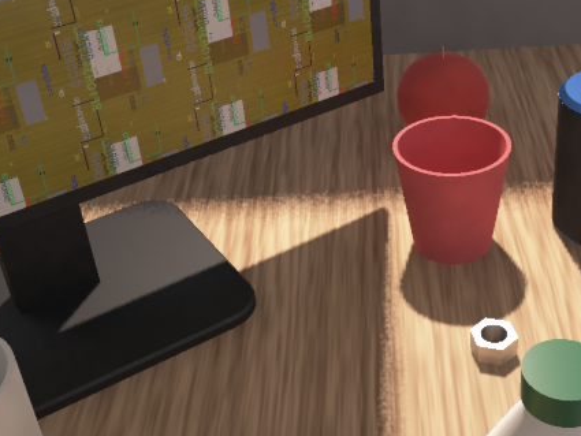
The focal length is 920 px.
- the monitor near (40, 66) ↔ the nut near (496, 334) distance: 0.318 m
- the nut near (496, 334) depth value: 0.566 m
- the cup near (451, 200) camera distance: 0.595 m
